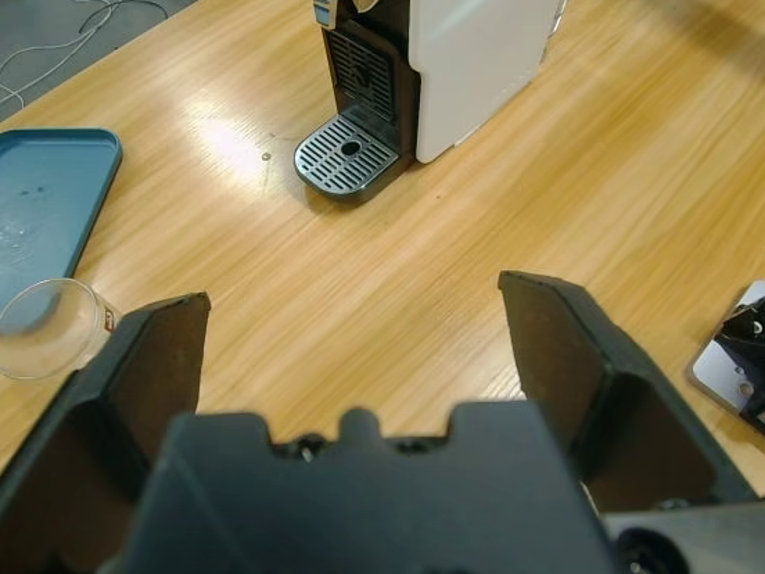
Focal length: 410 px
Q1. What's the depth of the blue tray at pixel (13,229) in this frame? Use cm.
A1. That's 40.6 centimetres.

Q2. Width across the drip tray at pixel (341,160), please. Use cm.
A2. Something like 8.8 centimetres.

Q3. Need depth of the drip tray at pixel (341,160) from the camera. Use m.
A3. Roughly 0.383 metres from the viewpoint.

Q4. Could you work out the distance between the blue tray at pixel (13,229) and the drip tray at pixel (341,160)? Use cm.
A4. Straight line: 33.3 centimetres.

